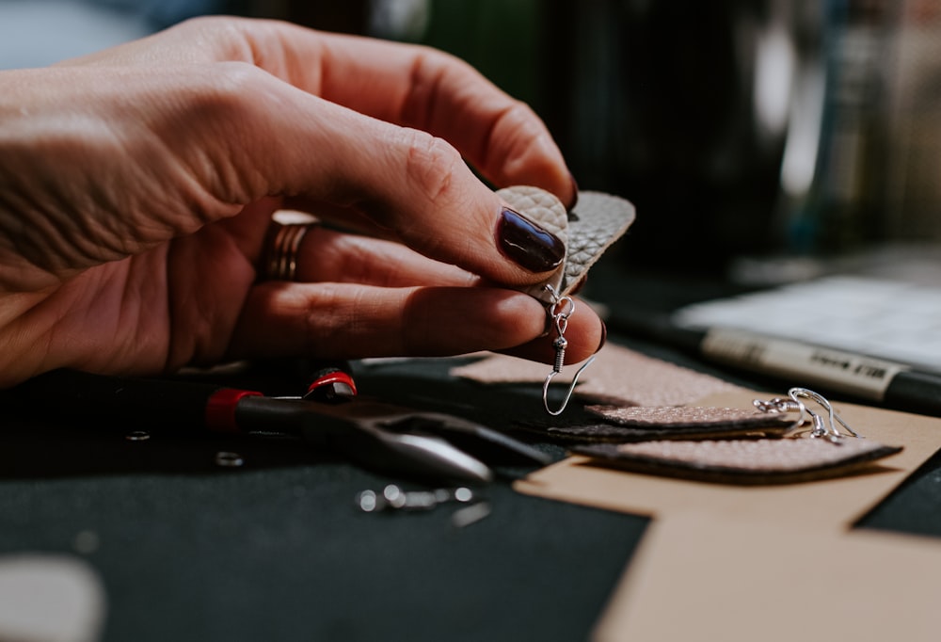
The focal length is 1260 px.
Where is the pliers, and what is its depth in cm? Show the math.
Pixel: (297, 420)
Opposite edges: (19, 386), (546, 457)
Size in pixels = sqrt((546 - 19)^2 + (457 - 386)^2) = 532 px
Physical size ≈ 9.0 cm
Distance from the camera = focal length * physical size / size in pixels = 1260 * 9.0 / 532 = 21.3 cm
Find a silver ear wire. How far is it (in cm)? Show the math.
Pixel: (560, 346)
Opposite edges: (554, 288), (559, 414)
Size in pixels = sqrt((559 - 554)^2 + (414 - 288)^2) = 126 px
Physical size ≈ 2.4 cm
Distance from the camera = focal length * physical size / size in pixels = 1260 * 2.4 / 126 = 24.0 cm
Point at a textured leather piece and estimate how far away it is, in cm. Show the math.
Pixel: (742, 457)
Opposite edges: (573, 449), (901, 449)
Size in pixels = 901 - 573 = 328 px
Physical size ≈ 5.3 cm
Distance from the camera = focal length * physical size / size in pixels = 1260 * 5.3 / 328 = 20.4 cm
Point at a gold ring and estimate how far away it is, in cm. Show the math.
Pixel: (284, 249)
Opposite edges: (274, 280), (294, 223)
Size in pixels = sqrt((294 - 274)^2 + (280 - 223)^2) = 60 px
Physical size ≈ 1.4 cm
Distance from the camera = focal length * physical size / size in pixels = 1260 * 1.4 / 60 = 29.4 cm
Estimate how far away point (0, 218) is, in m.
0.217
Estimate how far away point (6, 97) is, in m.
0.212
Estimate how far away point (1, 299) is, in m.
0.232
